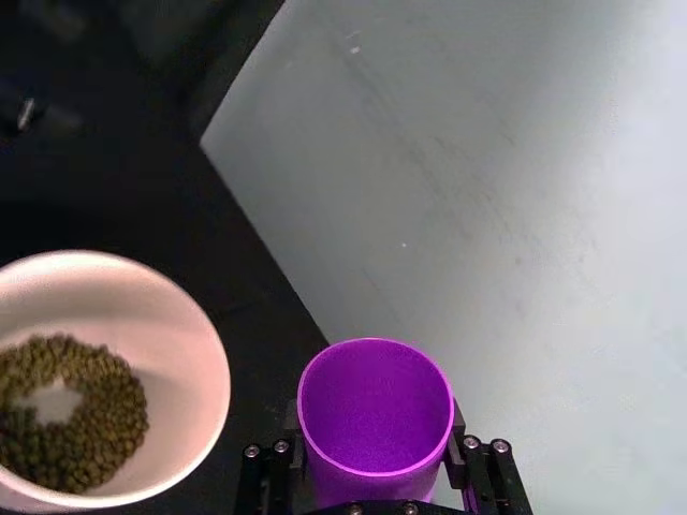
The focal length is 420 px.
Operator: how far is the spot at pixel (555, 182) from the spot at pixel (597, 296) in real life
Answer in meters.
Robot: The real-world distance between the spot at pixel (597, 296) and the spot at pixel (555, 182) is approximately 0.178 meters.
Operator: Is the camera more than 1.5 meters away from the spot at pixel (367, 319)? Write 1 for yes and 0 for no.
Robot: 0
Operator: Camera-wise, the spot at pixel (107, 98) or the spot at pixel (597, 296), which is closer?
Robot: Measured from the camera, the closer of the spot at pixel (107, 98) and the spot at pixel (597, 296) is the spot at pixel (107, 98).
